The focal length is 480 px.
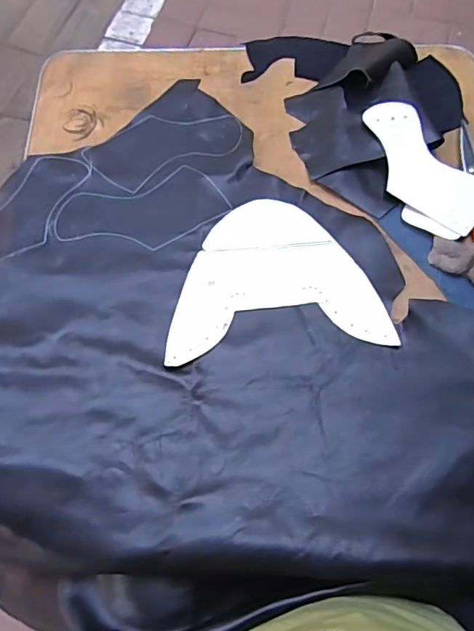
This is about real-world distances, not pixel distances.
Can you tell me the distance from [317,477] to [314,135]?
0.417 meters

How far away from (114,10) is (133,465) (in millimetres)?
1621

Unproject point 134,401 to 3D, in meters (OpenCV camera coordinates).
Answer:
(-0.097, 0.083, 0.461)

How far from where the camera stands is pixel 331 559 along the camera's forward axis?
1.274 feet

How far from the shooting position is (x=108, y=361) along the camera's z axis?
18.86 inches

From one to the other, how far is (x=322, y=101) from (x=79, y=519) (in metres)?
0.561

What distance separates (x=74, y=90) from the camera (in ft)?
2.167

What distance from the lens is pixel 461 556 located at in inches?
15.53

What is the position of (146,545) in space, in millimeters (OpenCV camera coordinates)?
(-76, 193, 403)

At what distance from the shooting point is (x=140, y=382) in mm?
469

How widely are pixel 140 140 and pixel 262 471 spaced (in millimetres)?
430

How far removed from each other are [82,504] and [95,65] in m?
0.575

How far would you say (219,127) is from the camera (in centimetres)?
62.1

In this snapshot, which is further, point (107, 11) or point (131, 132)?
point (107, 11)

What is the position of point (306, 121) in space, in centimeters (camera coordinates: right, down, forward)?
(9.2, -25.2, 62.3)

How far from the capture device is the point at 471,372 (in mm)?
461

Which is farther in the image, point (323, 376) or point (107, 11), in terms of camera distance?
point (107, 11)

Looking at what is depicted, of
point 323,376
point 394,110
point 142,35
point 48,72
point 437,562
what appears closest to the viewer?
point 437,562

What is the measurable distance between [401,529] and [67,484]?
0.295 metres

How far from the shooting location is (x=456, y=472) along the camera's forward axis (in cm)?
42.6

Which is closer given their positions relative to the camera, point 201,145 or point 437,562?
point 437,562

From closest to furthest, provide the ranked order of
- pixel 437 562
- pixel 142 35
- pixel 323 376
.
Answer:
pixel 437 562
pixel 323 376
pixel 142 35

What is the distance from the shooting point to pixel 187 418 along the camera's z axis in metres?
0.452
